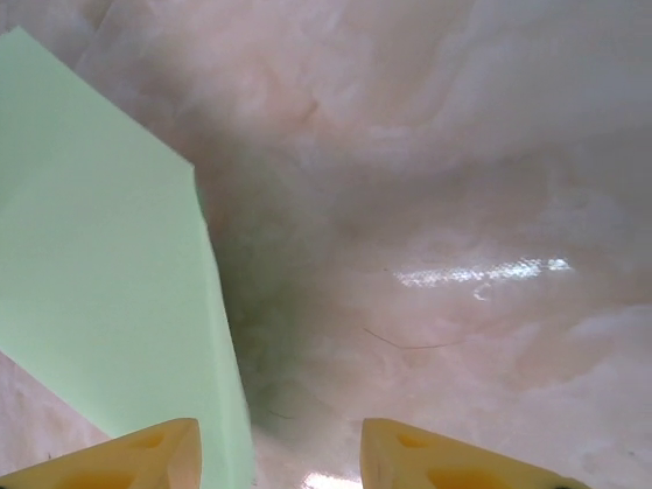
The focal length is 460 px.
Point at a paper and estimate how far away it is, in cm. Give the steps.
Pixel: (88, 278)
Opposite edges: (32, 374), (193, 173)
Apparent size = √((193 - 32)² + (374 - 173)²) = 258 px
Actual size ≈ 8.8 cm
Distance from the camera = focal length · actual size / apparent size = 460 · 8.8 / 258 = 15.7 cm
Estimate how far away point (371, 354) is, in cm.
16.2
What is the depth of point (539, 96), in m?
0.129
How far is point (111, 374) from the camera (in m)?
0.154
